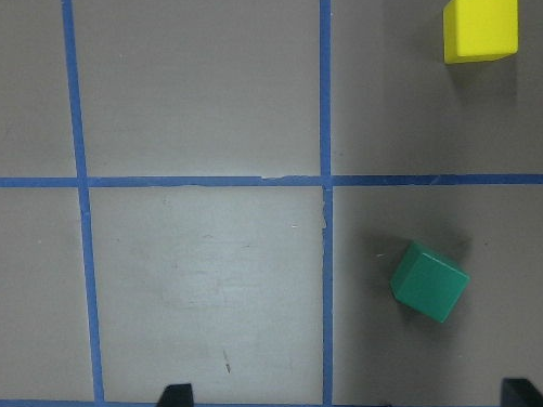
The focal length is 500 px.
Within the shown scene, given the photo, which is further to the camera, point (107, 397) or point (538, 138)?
point (107, 397)

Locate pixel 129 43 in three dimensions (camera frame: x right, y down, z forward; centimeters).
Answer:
(-13.2, -15.0, 48.1)

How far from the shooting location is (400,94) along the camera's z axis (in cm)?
46.2

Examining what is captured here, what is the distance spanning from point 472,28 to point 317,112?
5.95 inches

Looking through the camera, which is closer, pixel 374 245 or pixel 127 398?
pixel 374 245

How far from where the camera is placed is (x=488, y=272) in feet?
1.571

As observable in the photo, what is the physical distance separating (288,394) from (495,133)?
0.333 metres

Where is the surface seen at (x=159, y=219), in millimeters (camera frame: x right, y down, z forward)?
(-110, 16, 505)

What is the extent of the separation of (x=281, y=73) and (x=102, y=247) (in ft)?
0.814

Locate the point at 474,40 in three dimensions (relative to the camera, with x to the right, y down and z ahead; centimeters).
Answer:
(16.6, -13.4, 40.2)

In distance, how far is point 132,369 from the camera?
1.750 ft

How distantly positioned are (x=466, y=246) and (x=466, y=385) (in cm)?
14.7

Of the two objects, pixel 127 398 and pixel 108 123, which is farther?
pixel 127 398

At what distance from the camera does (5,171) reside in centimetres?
51.4

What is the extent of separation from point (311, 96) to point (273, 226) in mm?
130

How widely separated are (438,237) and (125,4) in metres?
0.368

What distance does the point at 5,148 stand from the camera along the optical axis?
1.673 feet

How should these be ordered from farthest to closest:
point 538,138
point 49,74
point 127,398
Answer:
1. point 127,398
2. point 49,74
3. point 538,138

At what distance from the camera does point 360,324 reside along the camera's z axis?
50.0 cm

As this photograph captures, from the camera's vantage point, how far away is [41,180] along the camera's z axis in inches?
20.13

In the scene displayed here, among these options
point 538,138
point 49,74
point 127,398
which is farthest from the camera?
point 127,398

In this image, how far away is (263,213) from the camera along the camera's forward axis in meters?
0.493

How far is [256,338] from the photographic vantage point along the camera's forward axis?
0.514 meters
